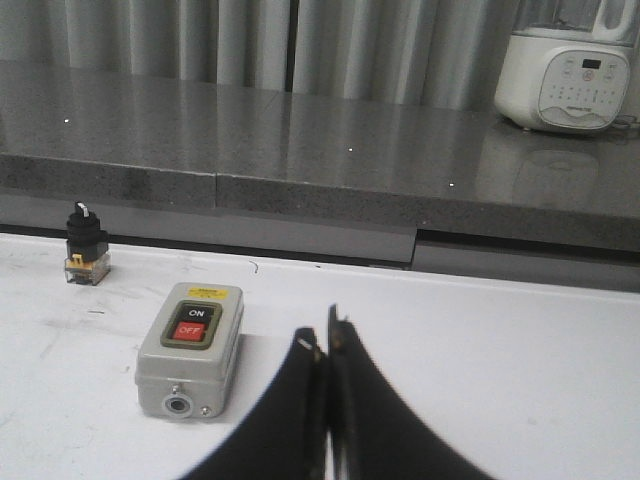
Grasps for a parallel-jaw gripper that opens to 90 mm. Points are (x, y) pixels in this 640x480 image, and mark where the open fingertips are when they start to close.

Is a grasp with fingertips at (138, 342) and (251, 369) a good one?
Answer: Yes

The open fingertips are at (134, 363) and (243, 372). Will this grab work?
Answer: Yes

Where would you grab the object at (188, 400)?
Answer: [[131, 354], [257, 351]]

